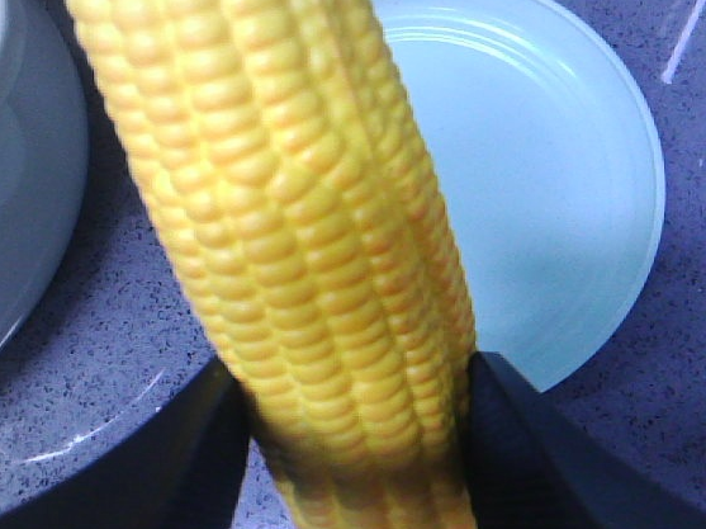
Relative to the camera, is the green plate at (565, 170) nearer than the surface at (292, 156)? no
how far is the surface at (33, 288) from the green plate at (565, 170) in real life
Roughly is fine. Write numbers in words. nine inches
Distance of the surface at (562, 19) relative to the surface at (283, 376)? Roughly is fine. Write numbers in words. nine inches
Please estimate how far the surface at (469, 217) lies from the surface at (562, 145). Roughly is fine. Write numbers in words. two inches
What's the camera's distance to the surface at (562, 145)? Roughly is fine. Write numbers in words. ten inches
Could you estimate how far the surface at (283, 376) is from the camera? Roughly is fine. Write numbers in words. four inches
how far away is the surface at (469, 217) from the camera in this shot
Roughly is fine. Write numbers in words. ten inches
